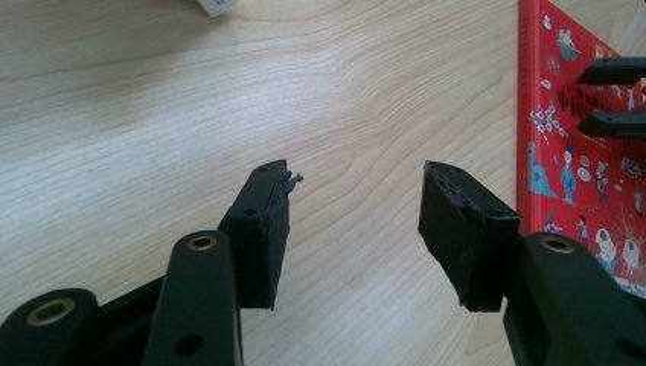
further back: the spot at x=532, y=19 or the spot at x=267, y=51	spot at x=532, y=19
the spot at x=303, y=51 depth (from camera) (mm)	177
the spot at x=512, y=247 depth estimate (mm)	74
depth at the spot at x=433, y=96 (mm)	215
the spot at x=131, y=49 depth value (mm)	140
